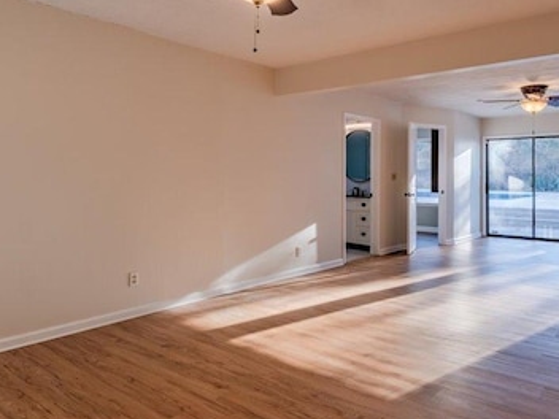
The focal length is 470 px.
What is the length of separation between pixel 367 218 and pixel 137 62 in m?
4.54

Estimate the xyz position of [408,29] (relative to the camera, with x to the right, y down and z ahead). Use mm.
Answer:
(1111, -1536, 3822)

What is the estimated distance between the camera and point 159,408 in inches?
106

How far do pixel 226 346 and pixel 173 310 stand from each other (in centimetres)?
114

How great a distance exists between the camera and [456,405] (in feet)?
8.26

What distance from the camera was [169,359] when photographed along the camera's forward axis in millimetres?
3365

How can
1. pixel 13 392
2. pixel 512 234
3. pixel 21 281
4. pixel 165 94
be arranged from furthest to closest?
pixel 512 234, pixel 165 94, pixel 21 281, pixel 13 392

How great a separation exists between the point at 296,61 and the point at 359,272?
8.95ft

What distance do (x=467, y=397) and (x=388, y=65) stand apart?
2.99 metres

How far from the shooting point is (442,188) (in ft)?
26.6

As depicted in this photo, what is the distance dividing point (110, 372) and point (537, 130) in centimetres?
832

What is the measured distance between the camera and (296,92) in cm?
525

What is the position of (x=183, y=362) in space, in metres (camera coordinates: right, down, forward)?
(-0.62, 1.02, 3.30)

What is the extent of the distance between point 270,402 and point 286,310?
173 cm

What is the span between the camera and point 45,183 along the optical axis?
3.76m

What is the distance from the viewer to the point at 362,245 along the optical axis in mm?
7737

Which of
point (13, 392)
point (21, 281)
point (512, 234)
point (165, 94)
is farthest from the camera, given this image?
point (512, 234)

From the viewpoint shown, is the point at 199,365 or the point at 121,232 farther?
the point at 121,232

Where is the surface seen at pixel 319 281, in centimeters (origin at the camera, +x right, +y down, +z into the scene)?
(50, 84, 552)

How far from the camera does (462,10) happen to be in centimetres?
332

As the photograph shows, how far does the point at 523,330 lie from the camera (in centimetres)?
360

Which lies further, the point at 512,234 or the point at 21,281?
the point at 512,234

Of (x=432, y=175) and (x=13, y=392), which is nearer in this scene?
(x=13, y=392)
